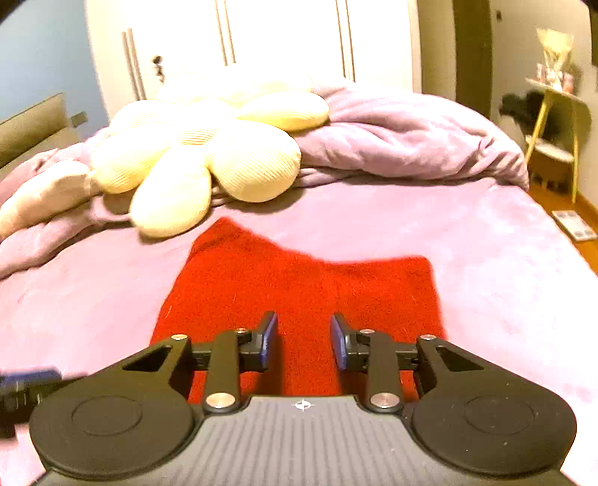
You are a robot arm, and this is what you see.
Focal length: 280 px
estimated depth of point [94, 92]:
156.3 centimetres.
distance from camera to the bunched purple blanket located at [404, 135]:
45.2 centimetres.
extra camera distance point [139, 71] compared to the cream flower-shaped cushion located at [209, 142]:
105.9 centimetres.
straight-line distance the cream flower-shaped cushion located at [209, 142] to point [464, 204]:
47.4 centimetres.
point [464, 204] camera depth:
39.3 centimetres.
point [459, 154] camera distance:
42.1 centimetres.
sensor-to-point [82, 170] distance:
45.8 centimetres.
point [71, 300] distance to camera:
35.7 centimetres.
